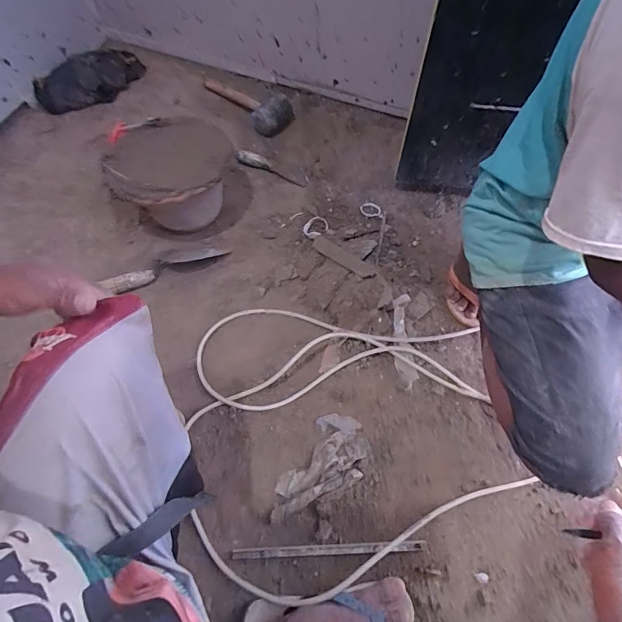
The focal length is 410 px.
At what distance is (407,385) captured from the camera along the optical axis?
79.0 centimetres

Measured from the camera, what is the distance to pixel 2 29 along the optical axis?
965 millimetres

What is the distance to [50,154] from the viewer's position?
103.8 cm

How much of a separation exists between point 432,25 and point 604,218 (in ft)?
1.51

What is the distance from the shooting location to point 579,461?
55.6 centimetres

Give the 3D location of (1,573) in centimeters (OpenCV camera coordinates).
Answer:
(-16.6, 14.1, 22.1)

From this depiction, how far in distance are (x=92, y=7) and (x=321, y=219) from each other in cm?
92.5

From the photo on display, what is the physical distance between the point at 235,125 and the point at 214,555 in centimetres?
101.0

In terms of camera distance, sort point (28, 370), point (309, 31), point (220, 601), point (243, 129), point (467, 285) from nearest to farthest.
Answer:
1. point (28, 370)
2. point (220, 601)
3. point (467, 285)
4. point (309, 31)
5. point (243, 129)

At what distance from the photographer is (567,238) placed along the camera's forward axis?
43.8 cm

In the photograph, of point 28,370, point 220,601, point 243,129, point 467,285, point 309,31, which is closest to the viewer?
point 28,370

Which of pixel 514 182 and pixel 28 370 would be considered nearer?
pixel 28 370

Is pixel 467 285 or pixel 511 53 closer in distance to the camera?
pixel 511 53

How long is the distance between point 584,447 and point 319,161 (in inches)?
33.49

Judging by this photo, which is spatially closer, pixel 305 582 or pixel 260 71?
pixel 305 582

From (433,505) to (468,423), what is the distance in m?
0.17

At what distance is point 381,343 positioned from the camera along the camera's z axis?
0.82 m

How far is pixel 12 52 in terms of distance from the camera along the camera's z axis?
3.299 ft

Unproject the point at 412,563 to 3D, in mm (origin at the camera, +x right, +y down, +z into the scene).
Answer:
(166, 412, 672)

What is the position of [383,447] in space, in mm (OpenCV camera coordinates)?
(133, 249, 748)

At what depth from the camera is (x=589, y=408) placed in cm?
55.4

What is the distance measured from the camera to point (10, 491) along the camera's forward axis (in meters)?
0.35

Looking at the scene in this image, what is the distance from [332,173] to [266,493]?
766mm
